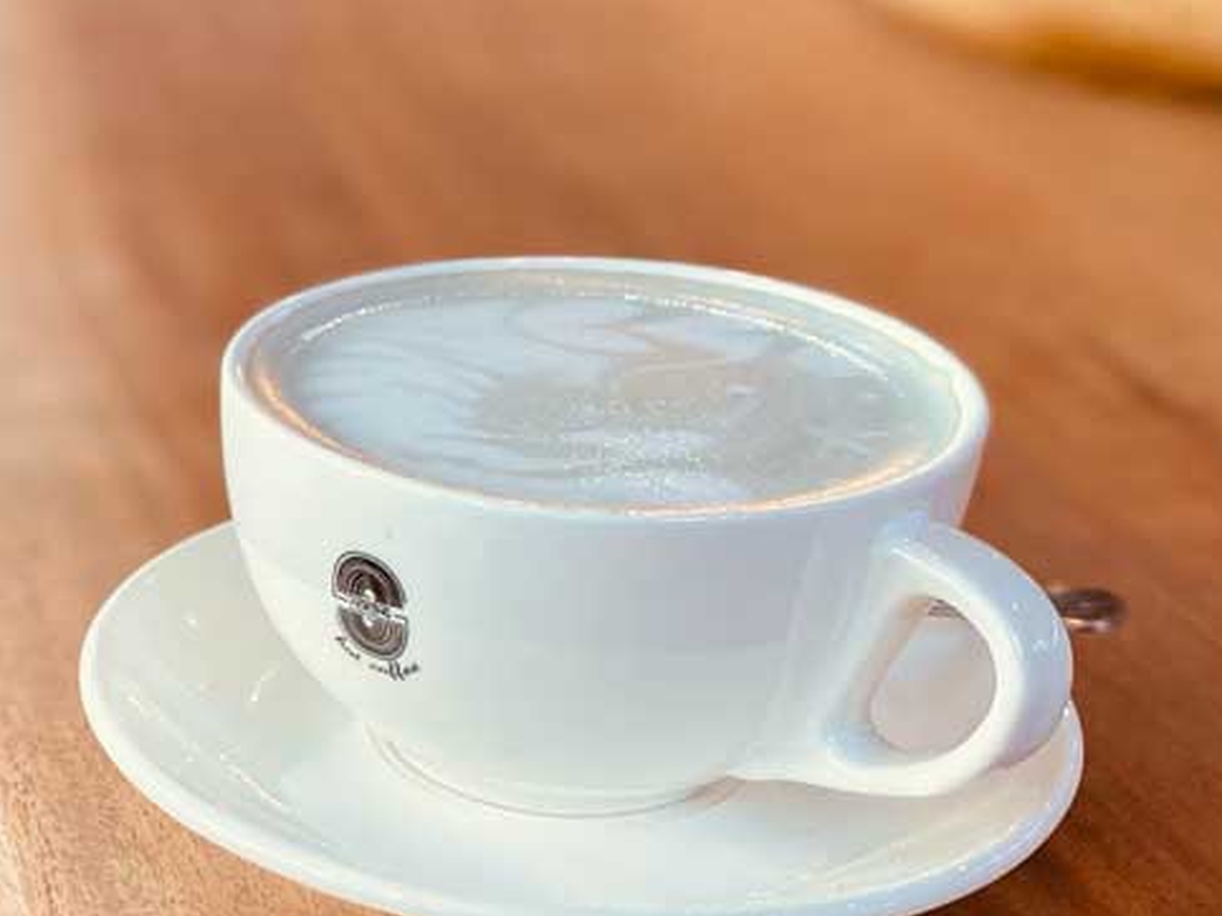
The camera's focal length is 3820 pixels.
camera depth of the white coffee cup near (x=623, y=552): 60.2 cm
range to the white saucer near (x=502, y=856): 63.8 cm
dist the white saucer near (x=502, y=856) to the white coffee cup near (x=623, y=552): 6.2 cm
the spot at pixel (x=360, y=798) z distance from camera: 65.1 cm
